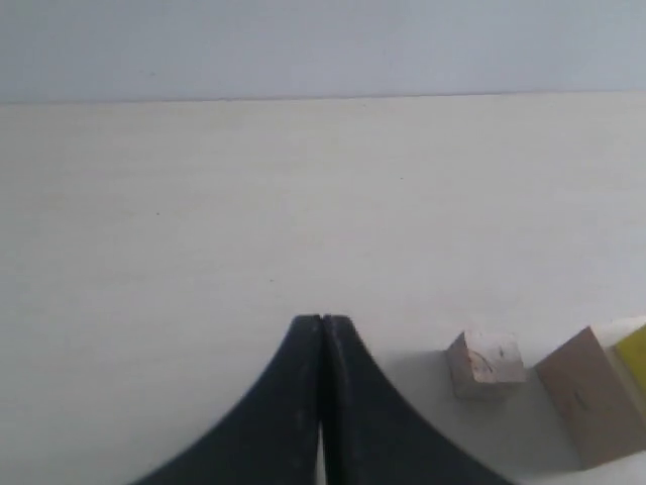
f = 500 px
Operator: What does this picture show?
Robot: A dark gripper reaches over a mostly bare, pale surface, with a few block-like objects near the lower right corner.
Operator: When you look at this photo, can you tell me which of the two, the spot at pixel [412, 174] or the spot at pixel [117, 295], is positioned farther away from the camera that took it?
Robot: the spot at pixel [412, 174]
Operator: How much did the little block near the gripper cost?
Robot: The photo can't tell me what it cost.
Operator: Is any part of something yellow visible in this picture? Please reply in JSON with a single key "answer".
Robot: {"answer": "yes"}
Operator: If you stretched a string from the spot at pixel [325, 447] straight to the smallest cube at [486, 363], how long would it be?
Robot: 28.6 cm
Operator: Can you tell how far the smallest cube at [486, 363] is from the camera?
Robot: 35.9 cm
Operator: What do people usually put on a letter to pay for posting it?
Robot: A postage stamp
